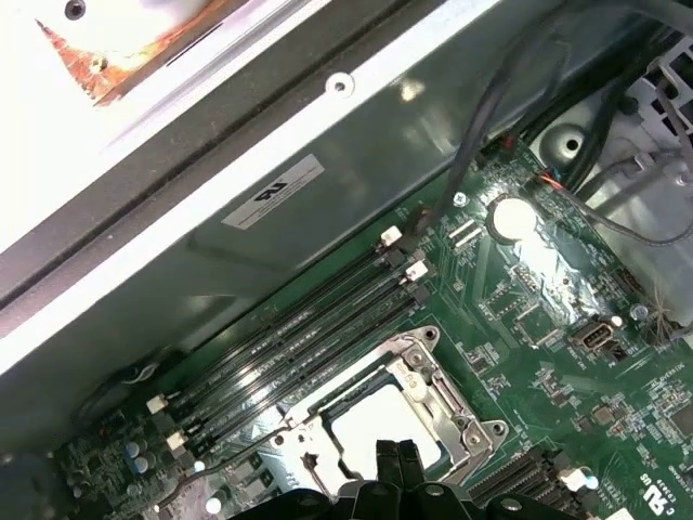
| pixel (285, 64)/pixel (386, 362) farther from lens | pixel (386, 362) |
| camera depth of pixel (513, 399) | 207 millimetres |
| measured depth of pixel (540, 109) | 221 millimetres |
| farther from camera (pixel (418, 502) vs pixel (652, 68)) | pixel (652, 68) |
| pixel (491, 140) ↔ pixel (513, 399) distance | 128 millimetres |
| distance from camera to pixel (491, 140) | 213 millimetres |
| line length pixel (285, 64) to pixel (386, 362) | 165 millimetres |
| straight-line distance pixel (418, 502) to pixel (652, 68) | 222 millimetres |
